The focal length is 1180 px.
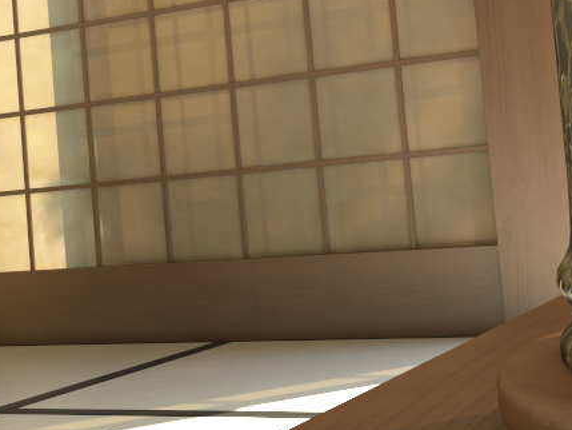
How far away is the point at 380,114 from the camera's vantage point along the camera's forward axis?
322 cm

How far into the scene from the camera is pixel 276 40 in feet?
11.0

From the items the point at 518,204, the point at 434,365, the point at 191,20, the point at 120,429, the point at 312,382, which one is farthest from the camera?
the point at 191,20

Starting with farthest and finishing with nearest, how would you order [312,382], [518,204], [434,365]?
[518,204] > [312,382] > [434,365]

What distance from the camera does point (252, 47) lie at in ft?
11.1

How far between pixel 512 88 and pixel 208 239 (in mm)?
1018

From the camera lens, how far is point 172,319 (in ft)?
11.4

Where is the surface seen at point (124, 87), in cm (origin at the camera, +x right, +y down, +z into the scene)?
(-49, -39, 357)

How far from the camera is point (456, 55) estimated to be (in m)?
3.12

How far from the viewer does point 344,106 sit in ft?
10.7

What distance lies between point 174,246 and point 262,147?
0.41m

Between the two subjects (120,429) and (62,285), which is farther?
(62,285)

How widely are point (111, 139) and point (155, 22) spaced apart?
39 cm

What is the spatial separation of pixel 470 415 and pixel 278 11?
3143mm

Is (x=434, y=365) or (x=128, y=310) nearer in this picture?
(x=434, y=365)

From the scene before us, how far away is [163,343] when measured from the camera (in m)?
3.39

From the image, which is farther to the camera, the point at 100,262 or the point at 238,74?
the point at 100,262

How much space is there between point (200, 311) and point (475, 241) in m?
0.83

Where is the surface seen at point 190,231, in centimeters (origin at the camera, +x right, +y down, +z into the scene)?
(-28, 5, 350)

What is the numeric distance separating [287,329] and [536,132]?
2.92 feet

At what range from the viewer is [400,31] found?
10.4 feet

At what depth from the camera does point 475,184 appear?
10.2ft

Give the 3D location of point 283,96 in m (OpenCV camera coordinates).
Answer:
(-0.01, -0.34, 3.35)
